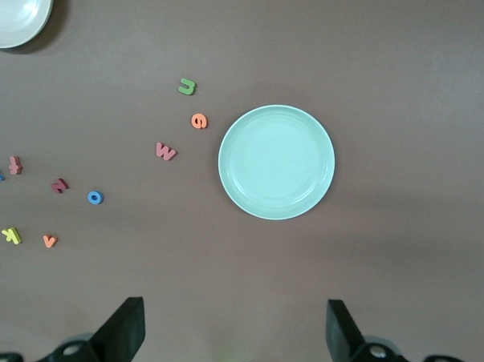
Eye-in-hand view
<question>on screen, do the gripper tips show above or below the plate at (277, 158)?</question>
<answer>Below.</answer>
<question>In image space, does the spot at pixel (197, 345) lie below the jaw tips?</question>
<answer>Yes.</answer>
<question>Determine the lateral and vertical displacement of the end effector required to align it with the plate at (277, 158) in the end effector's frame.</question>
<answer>4.7cm to the right / 7.7cm up.</answer>
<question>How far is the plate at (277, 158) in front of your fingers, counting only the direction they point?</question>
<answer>About 39.5cm.</answer>
